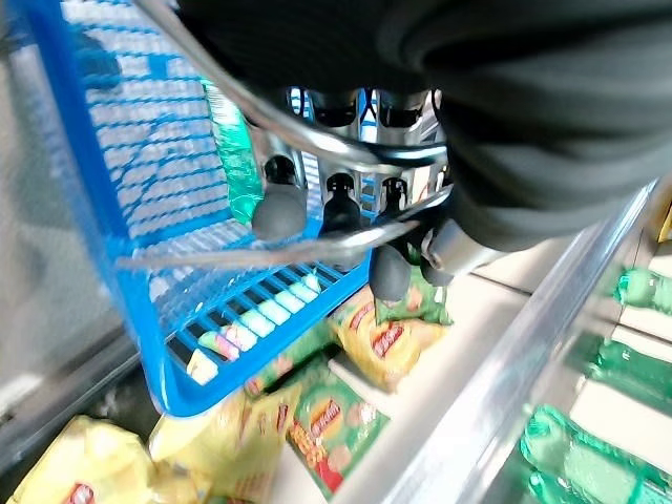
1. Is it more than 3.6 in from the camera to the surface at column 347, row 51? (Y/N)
N
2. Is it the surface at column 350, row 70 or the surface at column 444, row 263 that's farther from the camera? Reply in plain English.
the surface at column 444, row 263
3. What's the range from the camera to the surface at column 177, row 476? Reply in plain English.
I'd say 15.5 in.
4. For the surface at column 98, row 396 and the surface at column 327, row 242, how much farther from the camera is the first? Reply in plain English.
Roughly 11.2 in.
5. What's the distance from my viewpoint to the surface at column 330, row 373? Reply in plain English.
Approximately 22.4 in.
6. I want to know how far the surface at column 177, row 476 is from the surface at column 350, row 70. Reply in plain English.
Estimated: 18.9 in.
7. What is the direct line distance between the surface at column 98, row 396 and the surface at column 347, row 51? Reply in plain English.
~18.5 in
